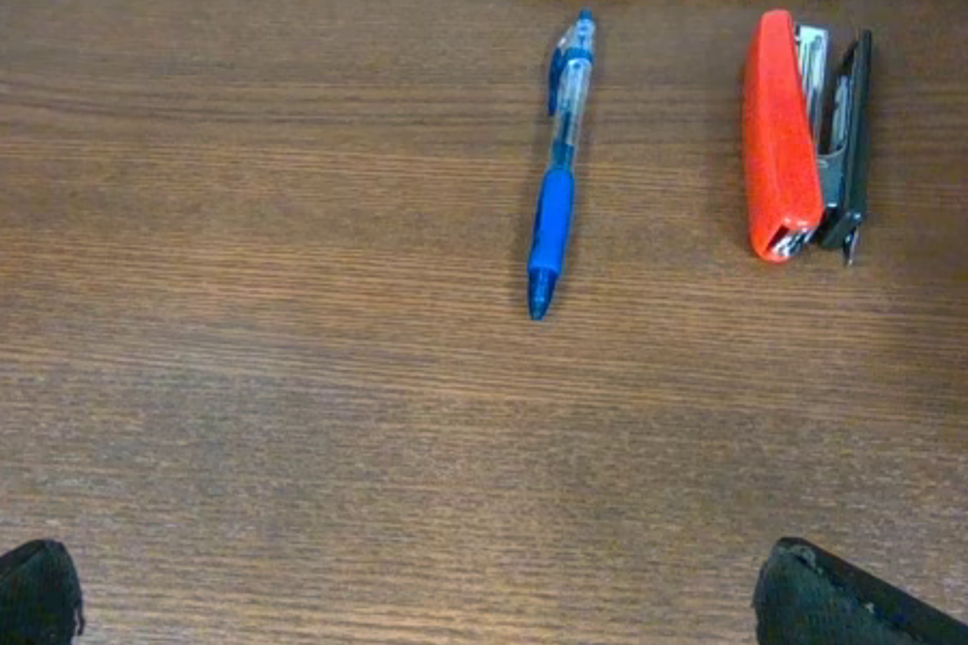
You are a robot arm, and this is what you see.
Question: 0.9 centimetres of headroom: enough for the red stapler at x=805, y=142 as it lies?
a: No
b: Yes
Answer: a

